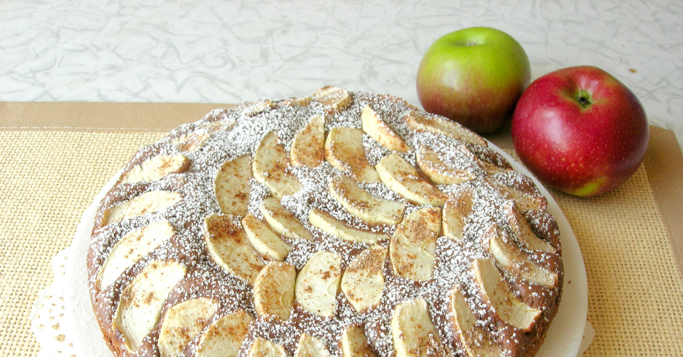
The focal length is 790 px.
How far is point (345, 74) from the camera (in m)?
0.587
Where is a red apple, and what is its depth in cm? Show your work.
Location: (580, 130)
Edge pixels: (517, 106), (644, 156)
Size in pixels = √((644 - 517)² + (156 - 106)²) = 136 px
Actual size ≈ 7.7 cm
Distance from the camera = focal length · actual size / size in pixels = 790 · 7.7 / 136 = 44.7 cm
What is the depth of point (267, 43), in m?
0.612
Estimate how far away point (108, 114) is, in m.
0.522
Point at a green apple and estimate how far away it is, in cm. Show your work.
Location: (473, 78)
Edge pixels: (417, 90), (529, 65)
Size in pixels = √((529 - 417)² + (90 - 65)²) = 115 px
Actual size ≈ 7.0 cm
Distance from the camera = focal length · actual size / size in pixels = 790 · 7.0 / 115 = 48.1 cm
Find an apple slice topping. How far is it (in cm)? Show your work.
Location: (145, 300)
Edge pixels: (123, 343), (169, 261)
Size in pixels = √((169 - 123)² + (343 - 261)²) = 94 px
Actual size ≈ 4.3 cm
Distance from the camera = focal length · actual size / size in pixels = 790 · 4.3 / 94 = 36.1 cm
